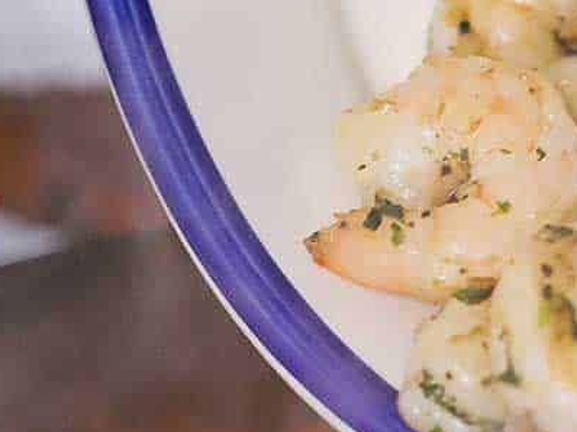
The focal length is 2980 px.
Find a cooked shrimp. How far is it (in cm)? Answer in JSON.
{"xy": [451, 177], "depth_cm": 46.4}
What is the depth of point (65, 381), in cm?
59.6
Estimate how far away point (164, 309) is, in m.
0.603
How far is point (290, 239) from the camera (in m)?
0.477
